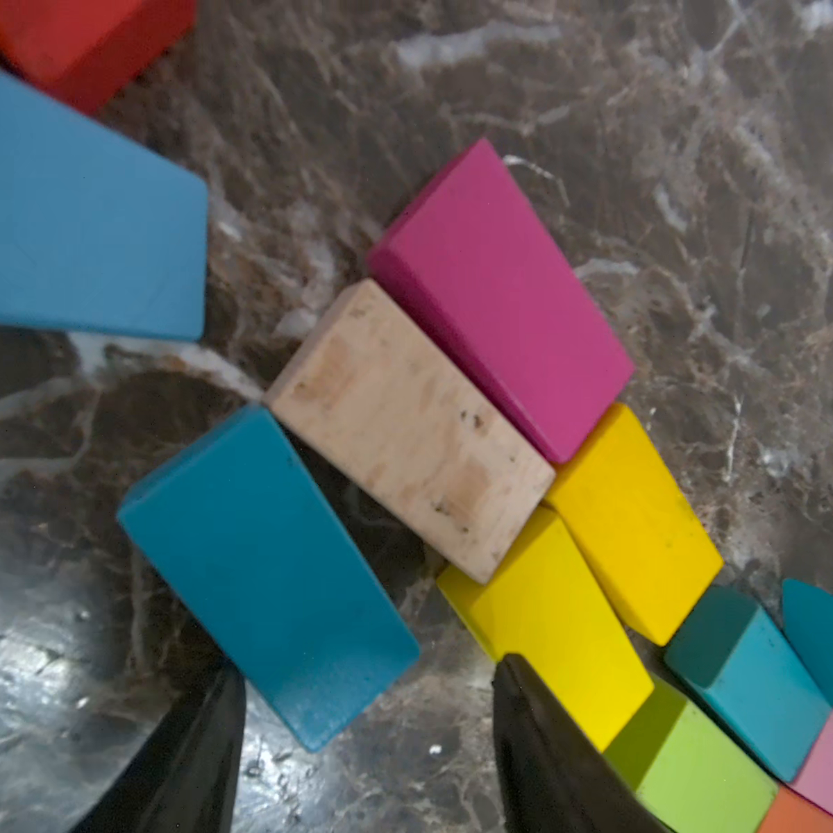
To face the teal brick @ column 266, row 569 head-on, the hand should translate 2 centimeters left and 3 centimeters up.
